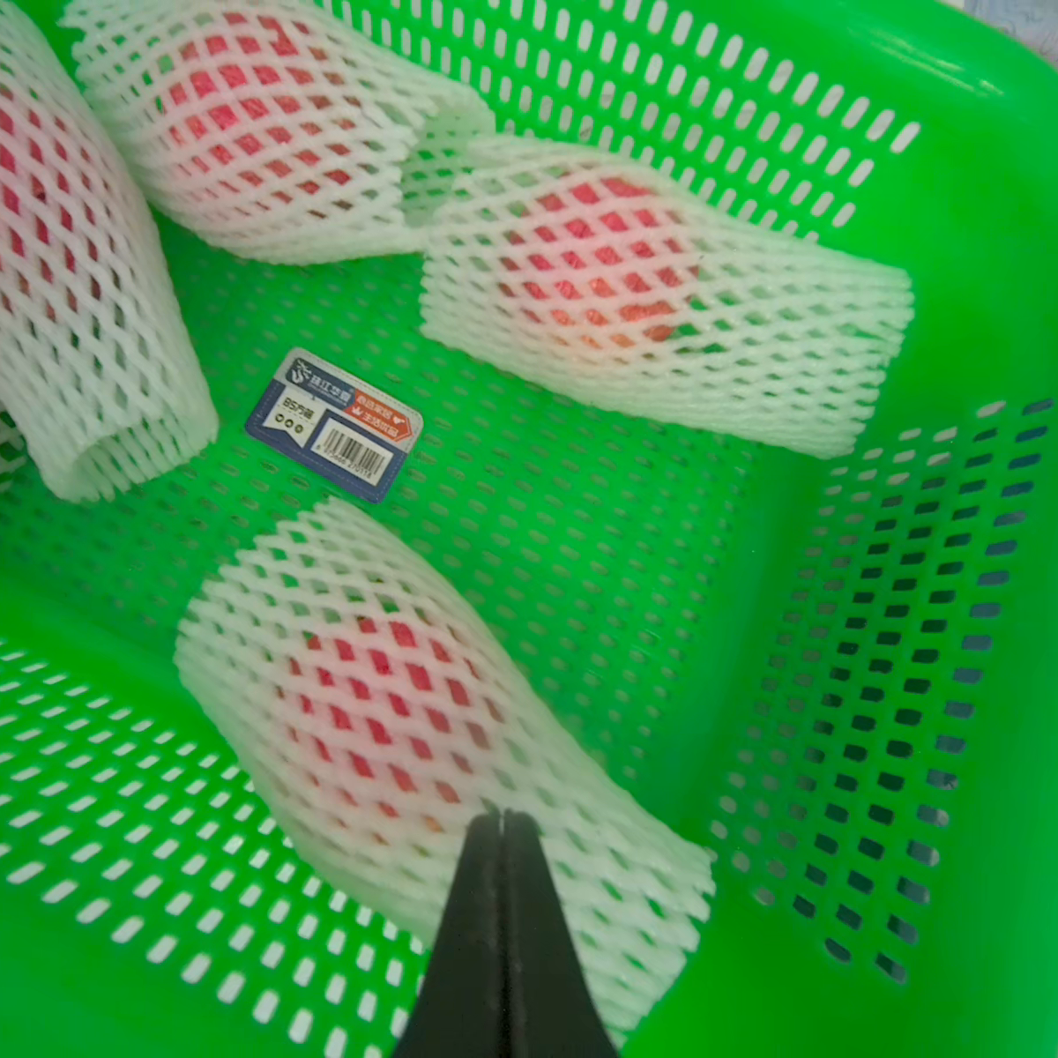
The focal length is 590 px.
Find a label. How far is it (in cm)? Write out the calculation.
Pixel: (325, 416)
Opposite edges: (269, 386), (403, 463)
Apparent span = √((403 − 269)² + (463 − 386)²) = 155 px
Physical span ≈ 5.4 cm
Depth = focal length × physical span ÷ apparent span = 590 × 5.4 ÷ 155 = 20.6 cm
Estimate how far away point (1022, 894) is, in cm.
10.7
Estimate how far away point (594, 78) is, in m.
0.17
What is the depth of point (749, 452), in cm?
21.6
